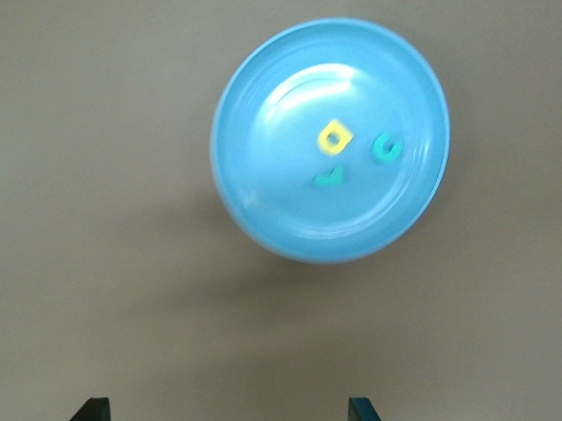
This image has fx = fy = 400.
### Judging by the image, how wide do you think the blue plate is? No need to be exact.
about 196 mm

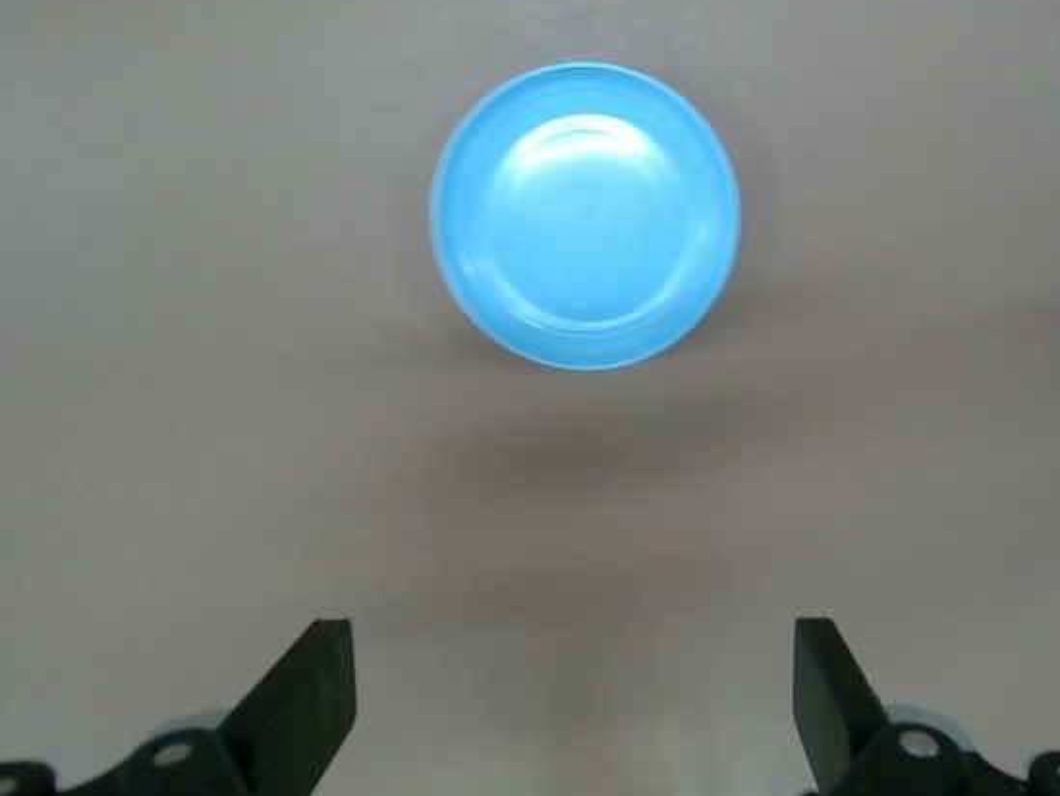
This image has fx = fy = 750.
### Judging by the image, how wide do you think the round medium-blue plate is? No need to be exact.
about 201 mm

